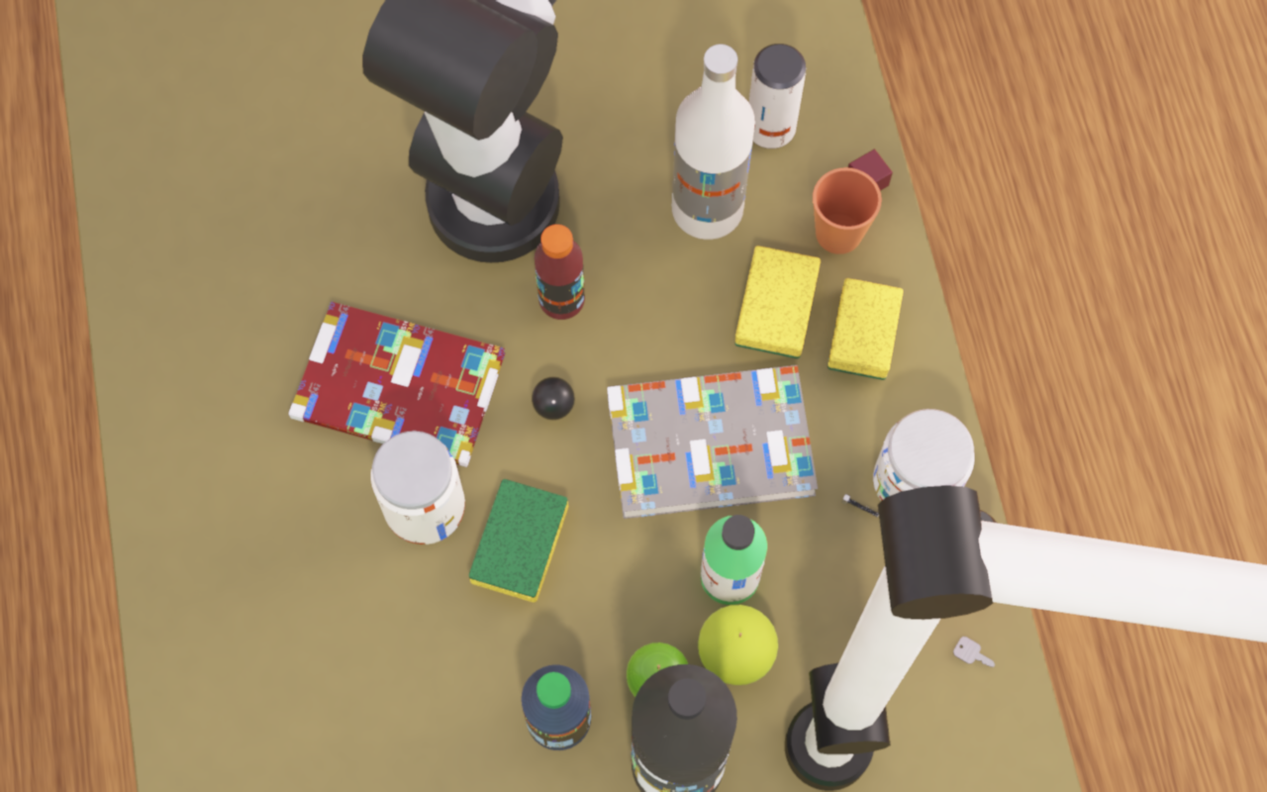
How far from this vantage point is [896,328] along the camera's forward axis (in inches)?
75.51

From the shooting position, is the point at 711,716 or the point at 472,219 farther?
the point at 472,219

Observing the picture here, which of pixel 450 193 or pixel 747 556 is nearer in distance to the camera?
pixel 747 556

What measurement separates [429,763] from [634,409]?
401 mm

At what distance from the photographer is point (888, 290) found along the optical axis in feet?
6.333

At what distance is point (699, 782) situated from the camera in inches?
64.46

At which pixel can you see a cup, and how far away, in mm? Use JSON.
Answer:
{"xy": [844, 209], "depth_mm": 1981}

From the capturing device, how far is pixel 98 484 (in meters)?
2.774

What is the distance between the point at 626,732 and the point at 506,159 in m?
0.562

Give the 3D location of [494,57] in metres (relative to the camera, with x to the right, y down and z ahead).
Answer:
(-0.118, -0.288, 1.607)

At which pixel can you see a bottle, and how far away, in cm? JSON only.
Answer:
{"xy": [556, 707], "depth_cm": 168.0}

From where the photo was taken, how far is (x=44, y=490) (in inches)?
109.07

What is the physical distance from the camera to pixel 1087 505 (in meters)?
2.767

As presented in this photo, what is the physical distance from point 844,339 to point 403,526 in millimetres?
483

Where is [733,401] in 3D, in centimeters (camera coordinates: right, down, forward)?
(10.1, 0.5, 189.3)

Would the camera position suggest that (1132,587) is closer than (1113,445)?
Yes

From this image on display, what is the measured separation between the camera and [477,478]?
1889 millimetres

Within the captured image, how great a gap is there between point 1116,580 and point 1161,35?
2.088 m

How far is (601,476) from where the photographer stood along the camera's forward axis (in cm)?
189.0
